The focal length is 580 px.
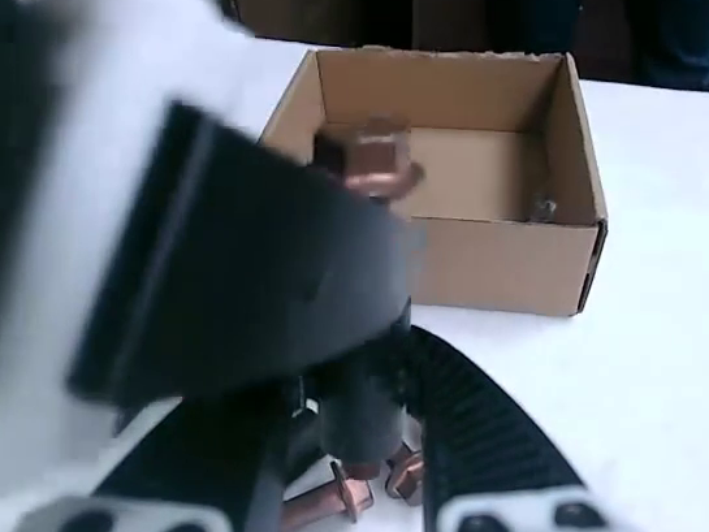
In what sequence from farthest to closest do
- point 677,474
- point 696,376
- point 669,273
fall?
1. point 669,273
2. point 696,376
3. point 677,474

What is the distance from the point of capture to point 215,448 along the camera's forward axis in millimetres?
93

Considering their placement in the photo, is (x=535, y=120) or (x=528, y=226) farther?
(x=535, y=120)

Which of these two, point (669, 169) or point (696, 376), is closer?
point (696, 376)

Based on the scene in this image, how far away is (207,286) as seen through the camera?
0.220 ft

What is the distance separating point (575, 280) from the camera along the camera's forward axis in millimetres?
239

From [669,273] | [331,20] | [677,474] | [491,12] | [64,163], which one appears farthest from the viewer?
[331,20]

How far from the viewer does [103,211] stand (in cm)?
6.2

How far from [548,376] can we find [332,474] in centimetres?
9.4

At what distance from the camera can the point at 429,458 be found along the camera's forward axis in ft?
0.298

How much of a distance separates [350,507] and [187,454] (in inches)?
4.40

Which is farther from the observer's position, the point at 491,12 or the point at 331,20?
the point at 331,20

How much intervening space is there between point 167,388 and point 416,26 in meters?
1.092

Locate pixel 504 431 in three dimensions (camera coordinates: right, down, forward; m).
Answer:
(0.025, 0.027, 0.096)

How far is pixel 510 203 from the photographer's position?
0.313m

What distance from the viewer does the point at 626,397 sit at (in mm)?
226

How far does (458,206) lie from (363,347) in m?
0.214

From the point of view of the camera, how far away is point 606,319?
254 mm

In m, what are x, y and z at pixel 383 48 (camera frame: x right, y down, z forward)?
(0.018, -0.135, 0.361)

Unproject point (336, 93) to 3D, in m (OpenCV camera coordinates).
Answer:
(-0.012, -0.115, 0.387)

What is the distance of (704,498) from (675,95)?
29.3 centimetres

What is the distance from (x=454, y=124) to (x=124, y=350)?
33.7 cm

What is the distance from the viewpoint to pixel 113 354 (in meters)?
0.063
